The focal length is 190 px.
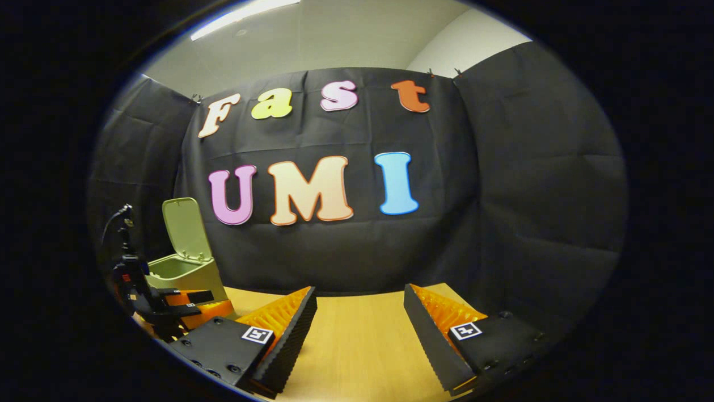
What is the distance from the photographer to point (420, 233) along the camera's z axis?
2.568 feet

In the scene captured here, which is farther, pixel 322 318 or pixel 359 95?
pixel 359 95

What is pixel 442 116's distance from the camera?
0.86 m

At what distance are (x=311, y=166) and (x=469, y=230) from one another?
2.768 ft

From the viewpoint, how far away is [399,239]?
0.78m

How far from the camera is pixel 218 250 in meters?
0.72

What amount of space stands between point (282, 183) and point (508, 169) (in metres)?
1.00

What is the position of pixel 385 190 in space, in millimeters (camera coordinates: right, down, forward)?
(123, -54, 801)

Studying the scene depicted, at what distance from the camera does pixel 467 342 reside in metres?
0.05

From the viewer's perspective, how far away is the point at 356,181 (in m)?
0.80

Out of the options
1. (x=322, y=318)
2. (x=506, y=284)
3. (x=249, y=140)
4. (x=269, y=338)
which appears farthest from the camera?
(x=249, y=140)

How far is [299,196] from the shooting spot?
77.0cm

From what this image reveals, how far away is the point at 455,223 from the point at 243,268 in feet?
3.50

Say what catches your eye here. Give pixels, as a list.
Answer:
- bin (186, 272)

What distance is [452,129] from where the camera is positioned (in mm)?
844

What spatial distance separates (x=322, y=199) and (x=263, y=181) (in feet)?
0.95

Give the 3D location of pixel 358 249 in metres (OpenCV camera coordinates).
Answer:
(0.006, 0.230, 0.765)

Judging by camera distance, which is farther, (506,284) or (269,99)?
(269,99)
